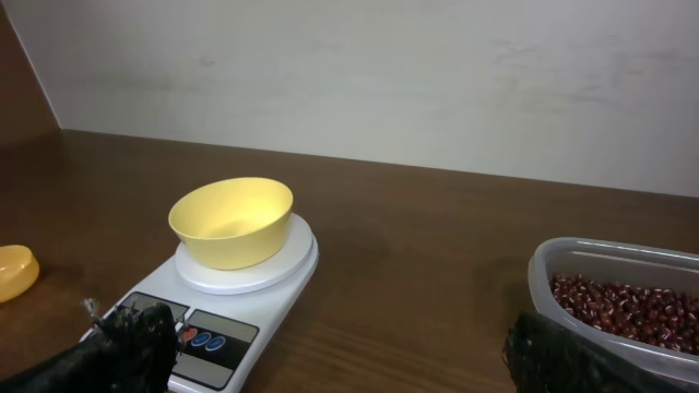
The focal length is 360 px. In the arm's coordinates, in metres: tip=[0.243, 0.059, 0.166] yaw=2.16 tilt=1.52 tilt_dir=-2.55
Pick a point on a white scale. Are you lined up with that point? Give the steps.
White scale: at (269, 305)
Spot straight below the gripper: below the picture
Error right in the picture ≈ -0.076 m
Error up in the picture ≈ 0.167 m
Picture right, in the arm's axes = (cos(yaw), sin(yaw)) = (cos(2.16), sin(2.16)) = (-0.556, 0.831)
Picture up, in the arm's axes = (-sin(yaw), cos(yaw)) = (-0.831, -0.556)
Move = error right × picture right + error up × picture up = -0.076 × (-0.556, 0.831) + 0.167 × (-0.831, -0.556) = (-0.097, -0.156) m
New position = tip + move = (0.243, 0.059) + (-0.097, -0.156) = (0.146, -0.097) m
Length of the move = √((-0.097)² + (-0.156)²) = 0.184 m
Lined up (within 0.02 m)? 0.184 ≥ 0.02, so no
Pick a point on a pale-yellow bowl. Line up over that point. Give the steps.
Pale-yellow bowl: at (232, 222)
Spot straight below the gripper: below the picture
Error right in the picture ≈ -0.137 m
Error up in the picture ≈ 0.276 m
Picture right, in the arm's axes = (cos(yaw), sin(yaw)) = (cos(2.16), sin(2.16)) = (-0.556, 0.831)
Picture up, in the arm's axes = (-sin(yaw), cos(yaw)) = (-0.831, -0.556)
Move = error right × picture right + error up × picture up = -0.137 × (-0.556, 0.831) + 0.276 × (-0.831, -0.556) = (-0.153, -0.267) m
New position = tip + move = (0.243, 0.059) + (-0.153, -0.267) = (0.090, -0.208) m
Length of the move = √((-0.153)² + (-0.267)²) = 0.308 m
Already lined up (within 0.02 m)? 0.308 ≥ 0.02, so no
